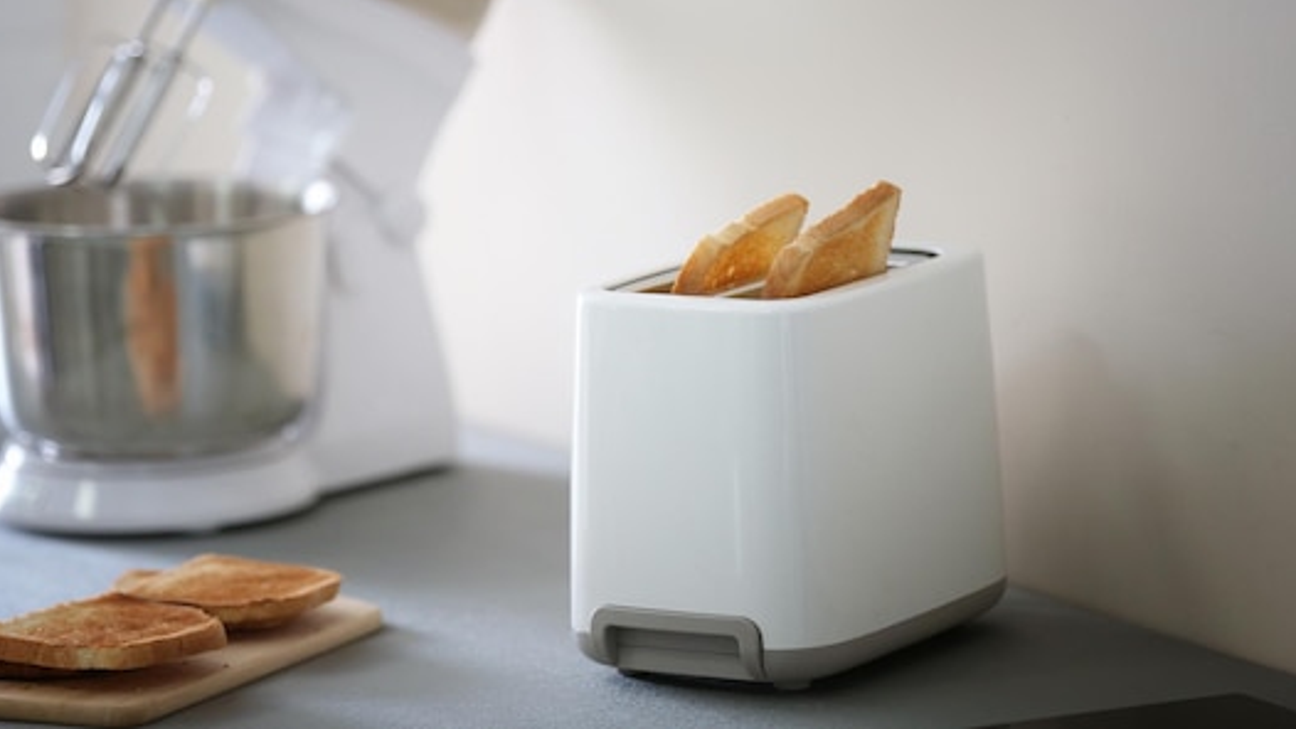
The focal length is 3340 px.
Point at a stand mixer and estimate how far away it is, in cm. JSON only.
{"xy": [314, 119], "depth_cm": 190.4}
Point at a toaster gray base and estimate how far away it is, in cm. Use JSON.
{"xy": [745, 644], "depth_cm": 149.2}
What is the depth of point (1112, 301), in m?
1.621
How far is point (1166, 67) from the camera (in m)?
1.582
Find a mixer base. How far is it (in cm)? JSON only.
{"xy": [149, 491], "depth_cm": 179.4}
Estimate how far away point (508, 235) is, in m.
2.057
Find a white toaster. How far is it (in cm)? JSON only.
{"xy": [784, 474], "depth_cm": 147.9}
